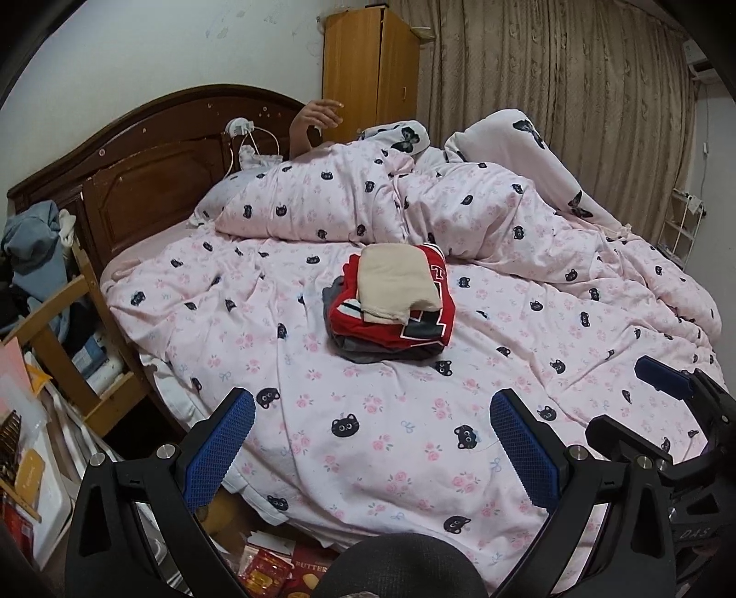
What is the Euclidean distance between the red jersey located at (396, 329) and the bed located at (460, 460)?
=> They're about 18.9 centimetres apart.
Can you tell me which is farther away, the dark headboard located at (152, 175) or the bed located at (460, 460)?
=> My answer is the dark headboard.
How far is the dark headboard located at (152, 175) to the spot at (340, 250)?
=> Looks like 88.2 centimetres.
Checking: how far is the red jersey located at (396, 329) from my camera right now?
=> The red jersey located at (396, 329) sits about 37.7 centimetres away.
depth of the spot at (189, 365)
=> The depth is 35.3 centimetres.
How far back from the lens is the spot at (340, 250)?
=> About 65.6 centimetres from the camera.
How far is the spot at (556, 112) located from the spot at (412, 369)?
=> That's roughly 216.3 centimetres.
